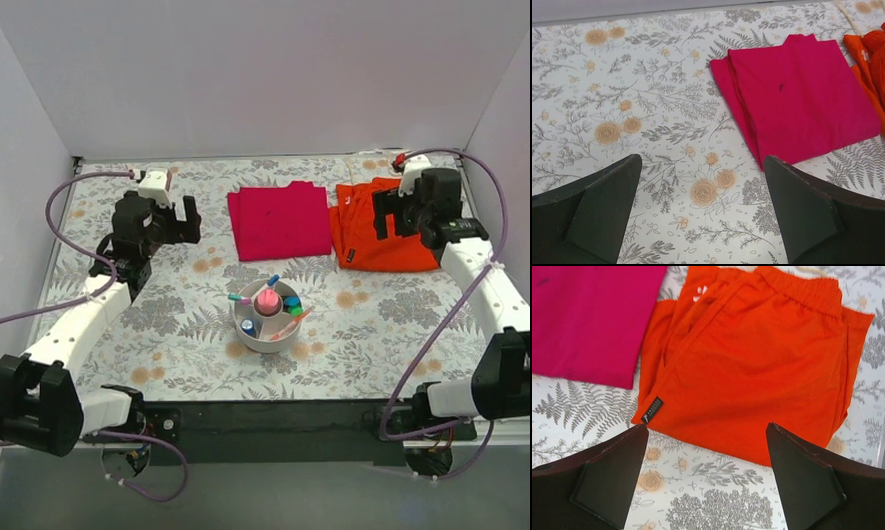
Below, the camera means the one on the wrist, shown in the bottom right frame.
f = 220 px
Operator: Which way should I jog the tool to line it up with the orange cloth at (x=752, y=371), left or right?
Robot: right
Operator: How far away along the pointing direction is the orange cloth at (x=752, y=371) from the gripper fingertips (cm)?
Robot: roughly 13.7 centimetres
